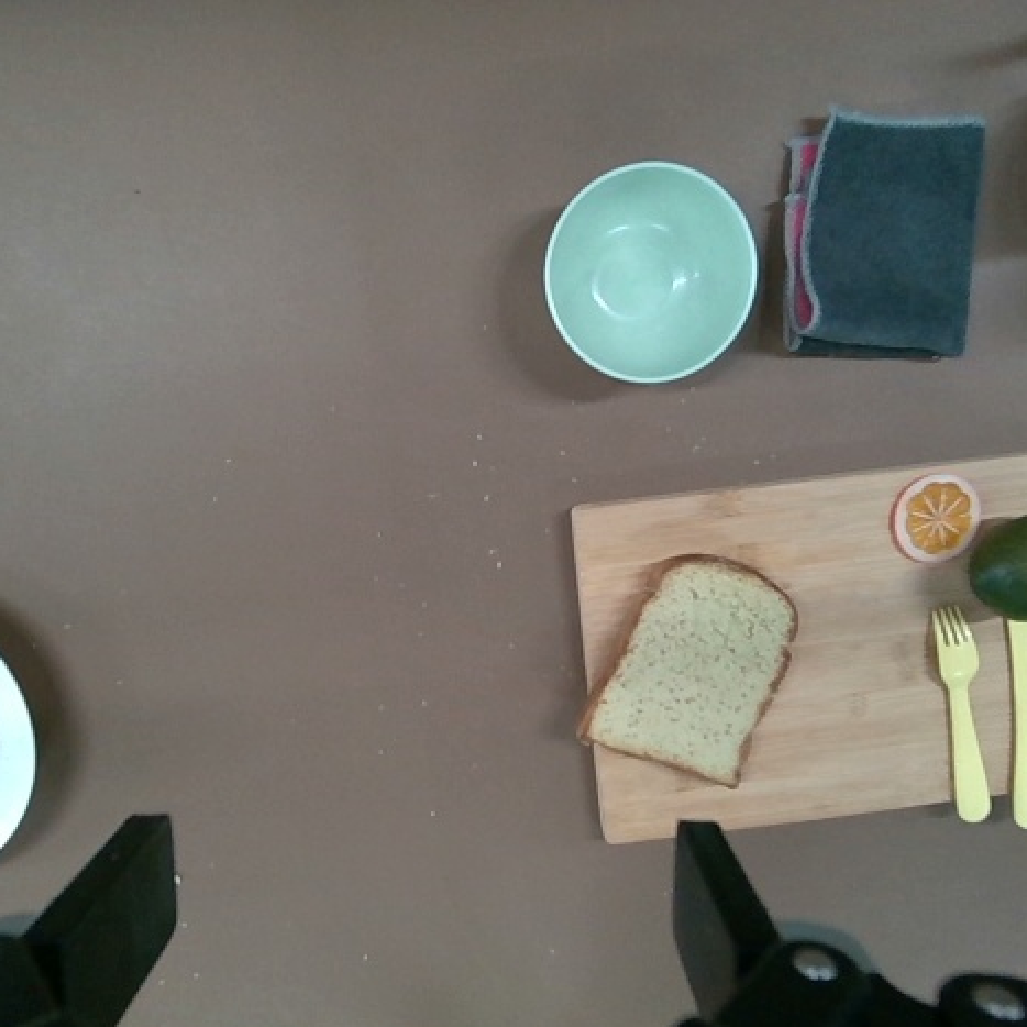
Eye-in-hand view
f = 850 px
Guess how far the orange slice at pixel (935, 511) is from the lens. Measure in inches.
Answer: Roughly 21.5 in
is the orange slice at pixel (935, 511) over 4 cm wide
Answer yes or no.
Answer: Yes
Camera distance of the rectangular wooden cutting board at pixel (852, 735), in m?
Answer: Roughly 0.582 m
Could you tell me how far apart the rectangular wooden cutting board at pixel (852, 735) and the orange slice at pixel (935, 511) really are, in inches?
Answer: Roughly 6.4 in
